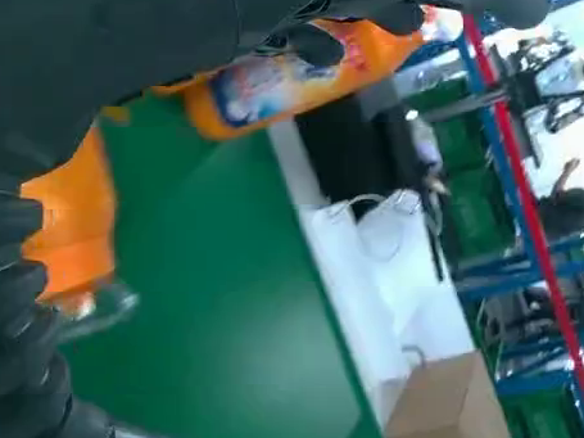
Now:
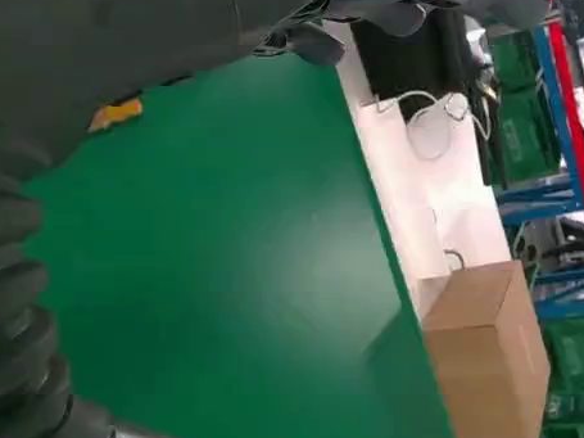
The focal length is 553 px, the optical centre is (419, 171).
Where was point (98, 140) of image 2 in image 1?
hidden
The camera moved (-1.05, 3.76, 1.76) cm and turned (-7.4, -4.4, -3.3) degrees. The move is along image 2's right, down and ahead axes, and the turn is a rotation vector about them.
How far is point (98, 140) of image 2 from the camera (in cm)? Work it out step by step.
Match in image 1: hidden, so can't triangulate
Depth ≈ 37.1 cm
